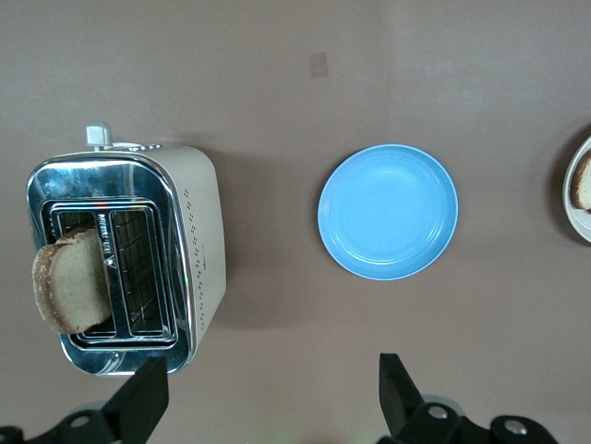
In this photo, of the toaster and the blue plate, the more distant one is the blue plate.
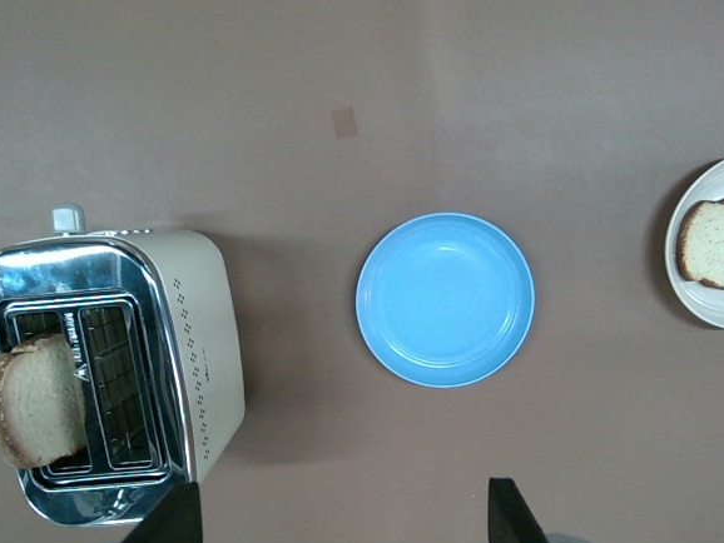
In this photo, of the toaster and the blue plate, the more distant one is the blue plate.
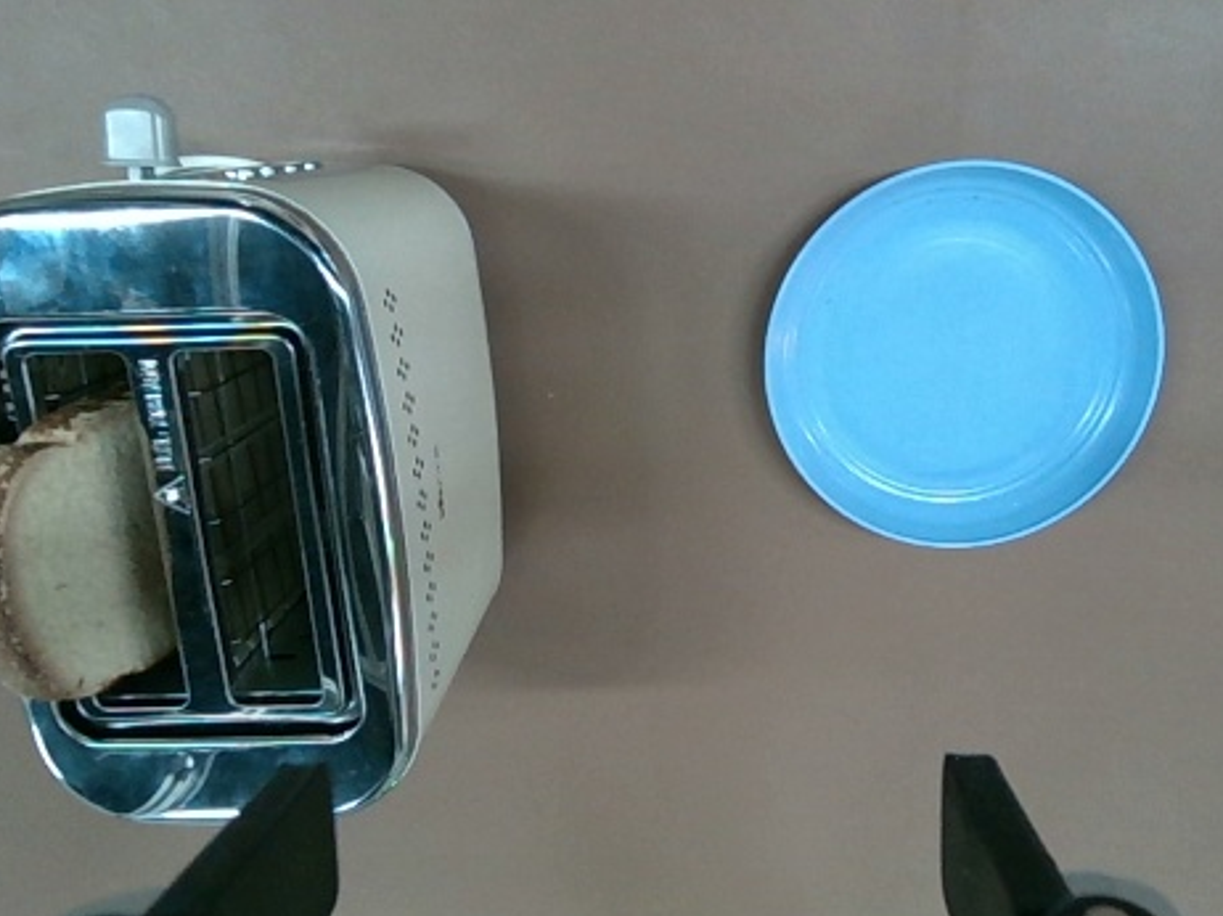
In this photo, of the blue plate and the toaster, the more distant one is the blue plate.
